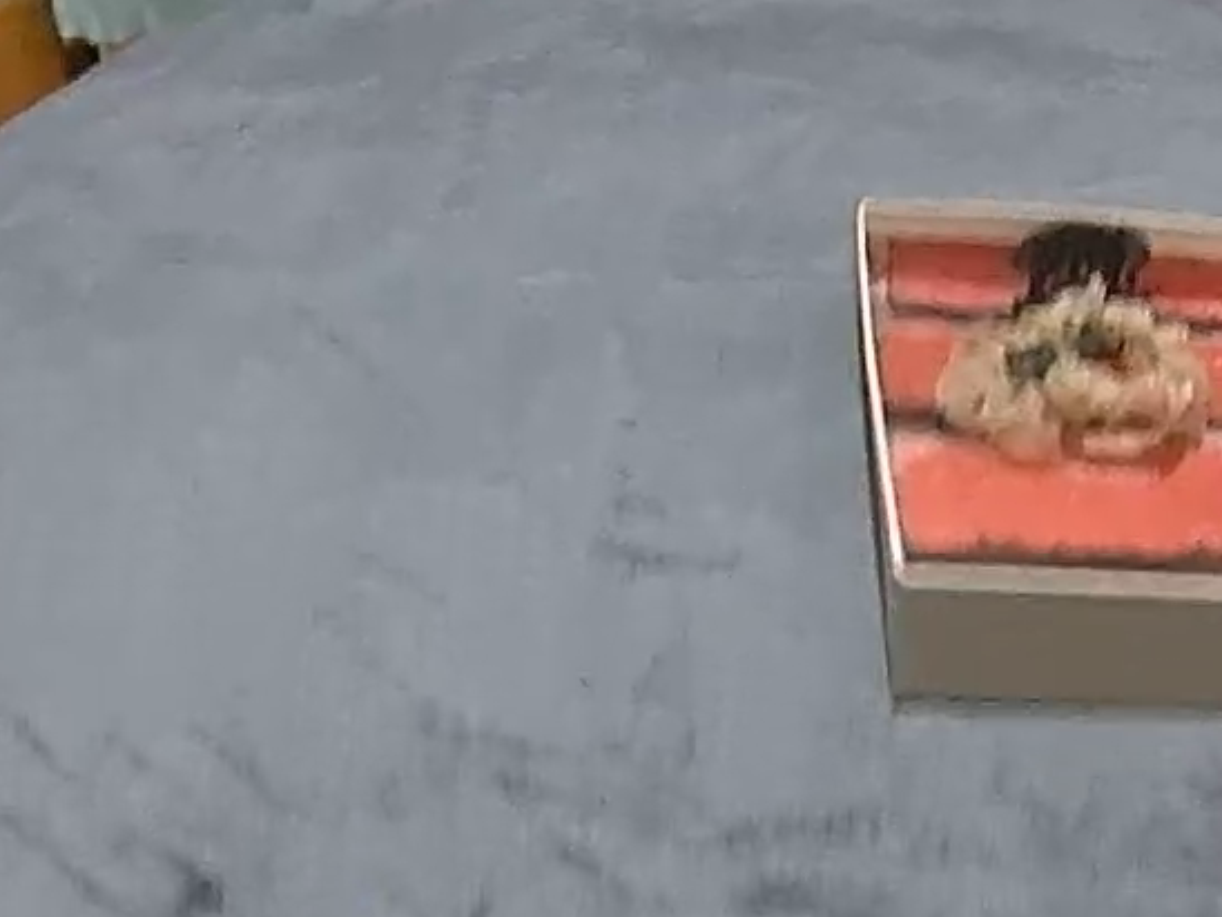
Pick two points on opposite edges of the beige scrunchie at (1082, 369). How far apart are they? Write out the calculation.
Actual span ≈ 7.7 cm
Edge pixels: (946, 371), (1207, 371)
Apparent span = 1207 - 946 = 261 px
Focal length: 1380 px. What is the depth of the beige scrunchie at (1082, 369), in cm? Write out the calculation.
Depth = focal length · actual span / apparent span = 1380 · 7.7 / 261 = 40.7 cm
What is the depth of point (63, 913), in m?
0.248
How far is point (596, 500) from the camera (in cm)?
36.9
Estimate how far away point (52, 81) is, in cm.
161.4
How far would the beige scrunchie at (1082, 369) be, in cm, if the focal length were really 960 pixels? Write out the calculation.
Depth = focal length · actual span / apparent span = 960 · 7.7 / 261 = 28.3 cm
